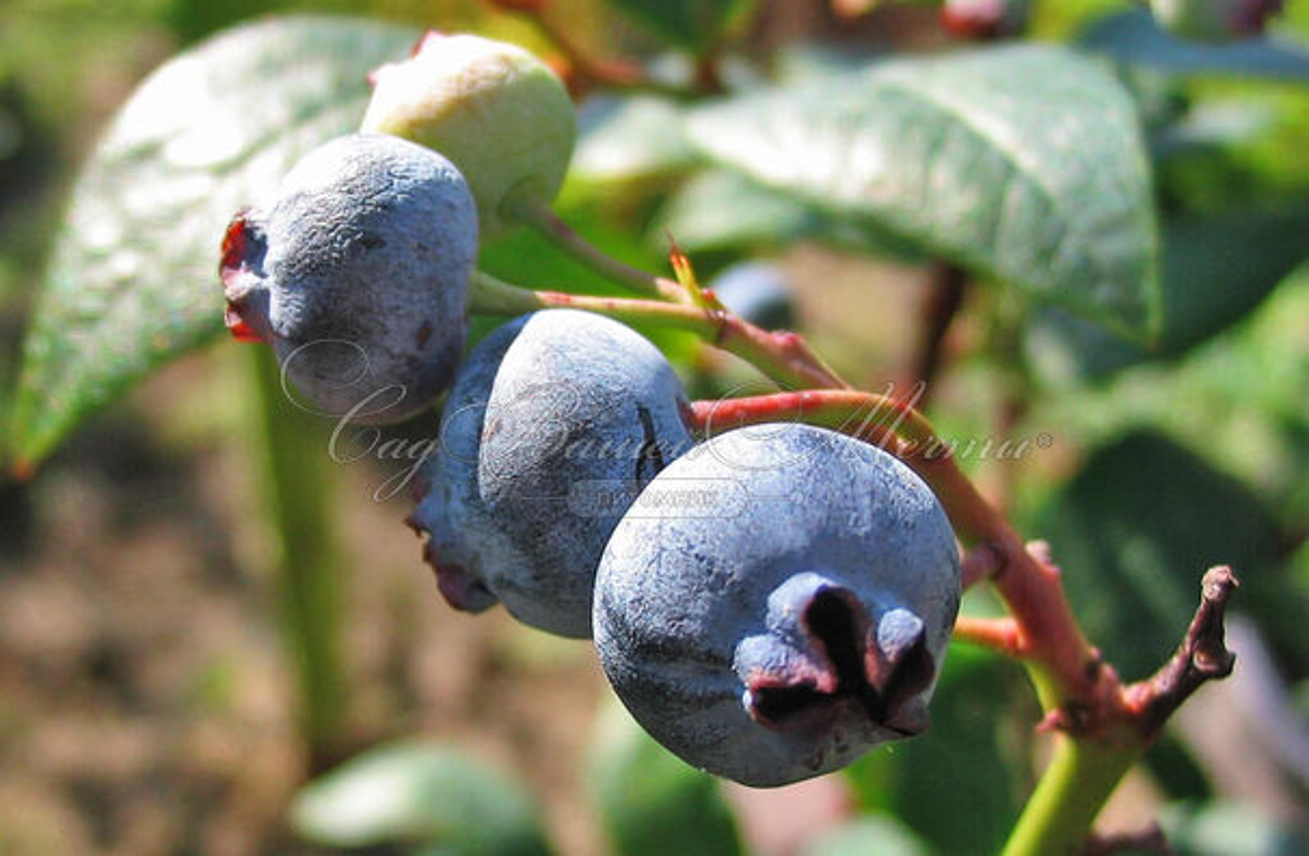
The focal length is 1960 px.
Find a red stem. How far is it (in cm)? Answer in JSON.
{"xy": [968, 519], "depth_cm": 9.4}
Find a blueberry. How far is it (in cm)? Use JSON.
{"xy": [780, 602], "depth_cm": 8.0}
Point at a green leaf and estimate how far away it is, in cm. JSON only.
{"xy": [970, 167], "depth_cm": 13.0}
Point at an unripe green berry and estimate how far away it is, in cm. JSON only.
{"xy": [480, 117], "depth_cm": 10.1}
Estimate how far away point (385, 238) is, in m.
0.09
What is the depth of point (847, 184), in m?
0.13
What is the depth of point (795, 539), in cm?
8.1
